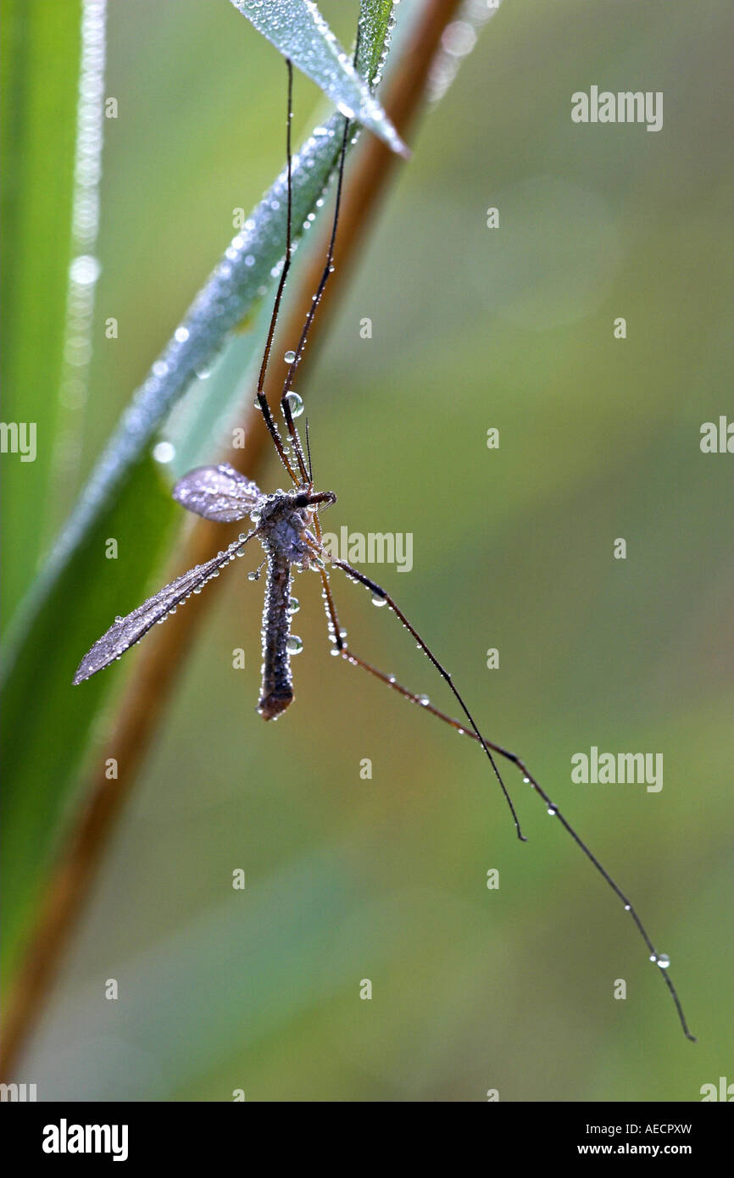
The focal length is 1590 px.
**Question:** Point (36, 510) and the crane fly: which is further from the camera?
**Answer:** point (36, 510)

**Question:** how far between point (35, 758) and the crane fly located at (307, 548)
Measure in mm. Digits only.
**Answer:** 32

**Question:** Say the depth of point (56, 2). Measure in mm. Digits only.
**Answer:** 124

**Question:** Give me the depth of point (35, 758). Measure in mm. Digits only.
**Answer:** 131

